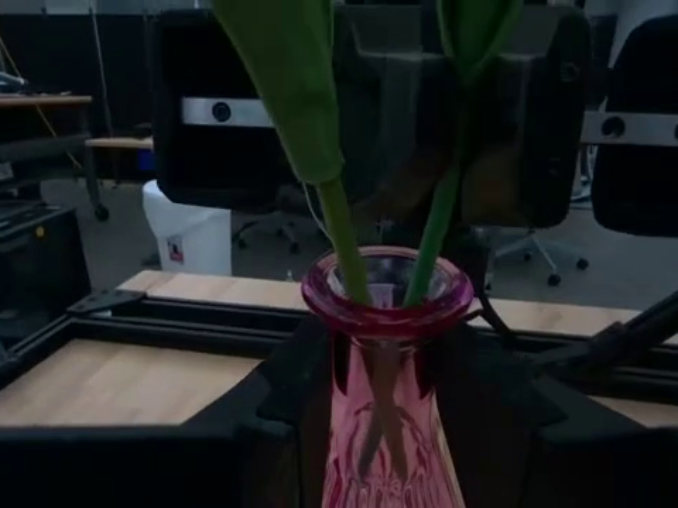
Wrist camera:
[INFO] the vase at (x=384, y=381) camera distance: 0.094 meters
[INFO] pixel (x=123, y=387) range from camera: 0.399 meters
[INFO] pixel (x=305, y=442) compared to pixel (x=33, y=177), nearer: Pixel (x=305, y=442)
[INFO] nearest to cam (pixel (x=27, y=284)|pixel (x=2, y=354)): Pixel (x=2, y=354)
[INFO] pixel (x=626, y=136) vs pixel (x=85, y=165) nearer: Pixel (x=626, y=136)
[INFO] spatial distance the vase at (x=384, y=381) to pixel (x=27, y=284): 2.162 meters
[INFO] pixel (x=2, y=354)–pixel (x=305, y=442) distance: 0.449 meters
